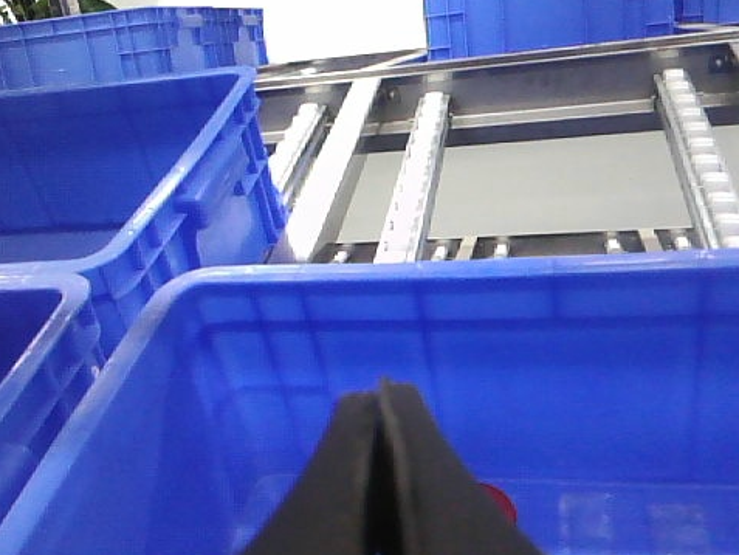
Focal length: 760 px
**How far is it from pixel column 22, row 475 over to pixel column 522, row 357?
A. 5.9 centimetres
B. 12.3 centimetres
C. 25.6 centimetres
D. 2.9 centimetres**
C

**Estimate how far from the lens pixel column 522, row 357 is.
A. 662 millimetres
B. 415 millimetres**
B

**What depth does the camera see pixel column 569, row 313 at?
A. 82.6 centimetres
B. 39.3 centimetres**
B

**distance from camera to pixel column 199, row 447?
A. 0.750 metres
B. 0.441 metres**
B

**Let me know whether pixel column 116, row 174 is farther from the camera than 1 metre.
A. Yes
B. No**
B

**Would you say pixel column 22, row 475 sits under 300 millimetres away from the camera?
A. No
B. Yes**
A

